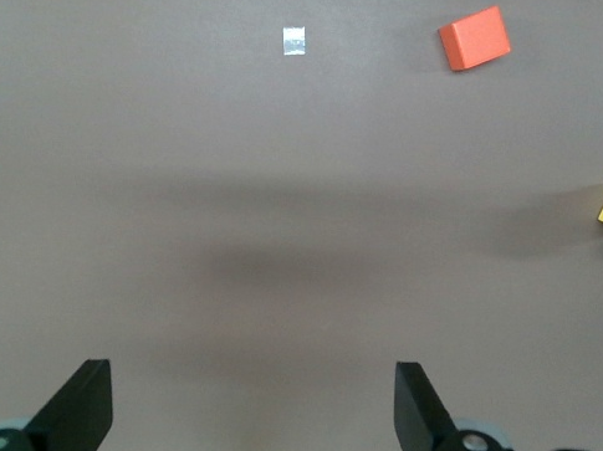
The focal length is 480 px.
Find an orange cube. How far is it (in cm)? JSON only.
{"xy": [475, 39], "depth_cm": 49.1}
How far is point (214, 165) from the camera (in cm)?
57.2
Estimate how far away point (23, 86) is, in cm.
56.0
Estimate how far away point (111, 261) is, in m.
0.599
